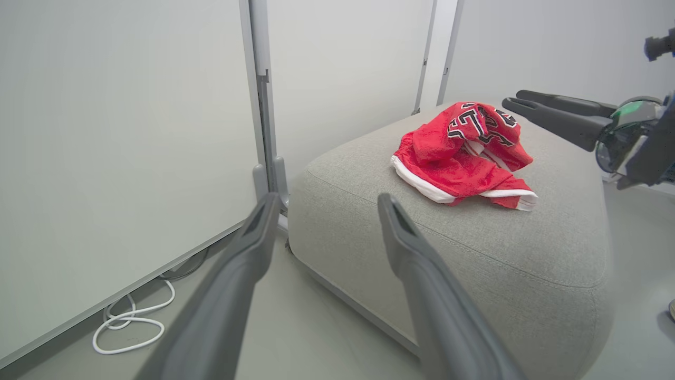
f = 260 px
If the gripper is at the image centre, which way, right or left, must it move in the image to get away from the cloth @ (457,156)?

left

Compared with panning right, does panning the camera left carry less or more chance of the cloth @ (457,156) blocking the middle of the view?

less

